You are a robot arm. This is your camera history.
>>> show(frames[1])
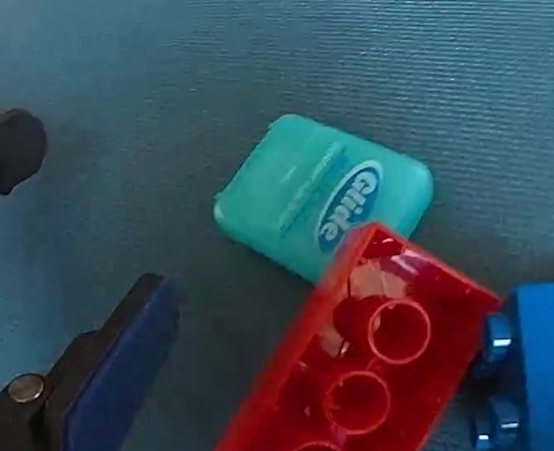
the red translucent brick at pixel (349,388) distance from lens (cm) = 9.4
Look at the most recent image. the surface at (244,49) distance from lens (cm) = 18.9
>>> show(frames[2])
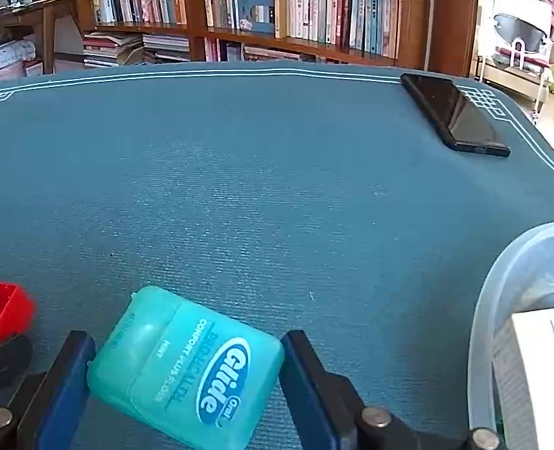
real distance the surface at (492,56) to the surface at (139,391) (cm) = 325.1
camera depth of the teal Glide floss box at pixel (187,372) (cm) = 9.9
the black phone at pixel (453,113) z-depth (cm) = 38.5
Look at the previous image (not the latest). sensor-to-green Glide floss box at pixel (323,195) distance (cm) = 12.8
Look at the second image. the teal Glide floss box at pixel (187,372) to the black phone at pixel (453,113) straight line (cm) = 39.1
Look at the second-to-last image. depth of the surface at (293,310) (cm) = 13.1
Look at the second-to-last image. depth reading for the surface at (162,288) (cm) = 10.8
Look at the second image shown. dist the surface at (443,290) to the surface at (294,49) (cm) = 111.7
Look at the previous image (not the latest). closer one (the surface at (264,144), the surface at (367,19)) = surface at (264,144)
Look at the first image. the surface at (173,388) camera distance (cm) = 13.2
